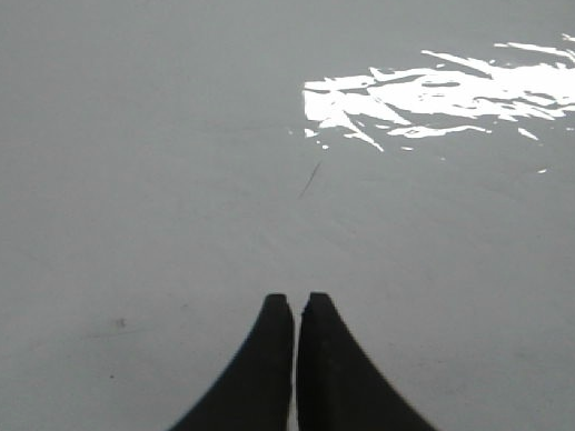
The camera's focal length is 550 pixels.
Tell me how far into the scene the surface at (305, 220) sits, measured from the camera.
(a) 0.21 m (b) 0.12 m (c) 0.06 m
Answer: (a)
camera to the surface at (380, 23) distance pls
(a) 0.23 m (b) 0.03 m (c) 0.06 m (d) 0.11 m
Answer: (a)
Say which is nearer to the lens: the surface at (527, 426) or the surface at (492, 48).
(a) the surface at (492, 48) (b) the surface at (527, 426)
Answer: (b)
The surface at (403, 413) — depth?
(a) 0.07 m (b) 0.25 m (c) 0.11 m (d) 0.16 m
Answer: (a)
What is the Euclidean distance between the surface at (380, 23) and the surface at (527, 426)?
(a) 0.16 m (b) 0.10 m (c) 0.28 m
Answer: (a)
